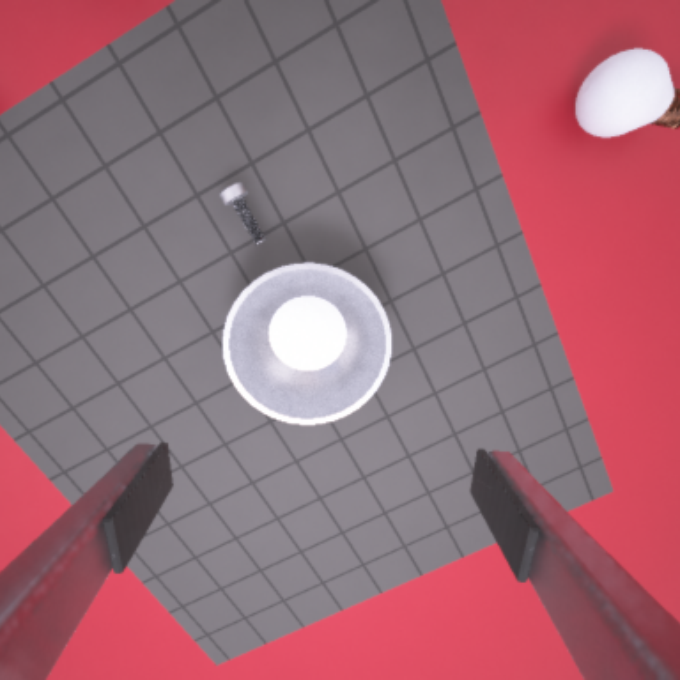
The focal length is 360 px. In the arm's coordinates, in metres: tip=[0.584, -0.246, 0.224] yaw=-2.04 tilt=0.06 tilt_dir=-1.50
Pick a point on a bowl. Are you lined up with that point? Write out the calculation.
Bowl: pixel (307, 344)
Spot straight below the gripper: (312, 328)
Error right in the picture ~ -0.004 m
Error up in the picture ~ -0.011 m
Picture right, in the arm's axes = (cos(yaw), sin(yaw)) = (cos(-2.04), sin(-2.04)) = (-0.452, -0.892)
Picture up, in the arm's axes = (-sin(yaw), cos(yaw)) = (0.892, -0.452)
Move = error right * picture right + error up * picture up = -0.004 * (-0.452, -0.892) + (-0.011) * (0.892, -0.452) = (-0.008, 0.009) m
Goal = tip + move = (0.584, -0.246) + (-0.008, 0.009) = (0.576, -0.237) m
Length of the move = sqrt((-0.008)**2 + 0.009**2) = 0.012 m
Lined up (within 0.02 m)? 0.012 < 0.02, so yes
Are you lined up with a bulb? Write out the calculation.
Bulb: pixel (633, 96)
Spot straight below the gripper: (312, 328)
Error right in the picture ~ 0.154 m
Error up in the picture ~ 0.126 m
Picture right, in the arm's axes = (cos(yaw), sin(yaw)) = (cos(-2.04), sin(-2.04)) = (-0.452, -0.892)
Picture up, in the arm's axes = (-sin(yaw), cos(yaw)) = (0.892, -0.452)
Move = error right * picture right + error up * picture up = 0.154 * (-0.452, -0.892) + 0.126 * (0.892, -0.452) = (0.043, -0.194) m
Goal = tip + move = (0.584, -0.246) + (0.043, -0.194) = (0.627, -0.440) m
Length of the move = sqrt(0.043**2 + (-0.194)**2) = 0.199 m
Lined up (within 0.02 m)? 0.199 >= 0.02, so no
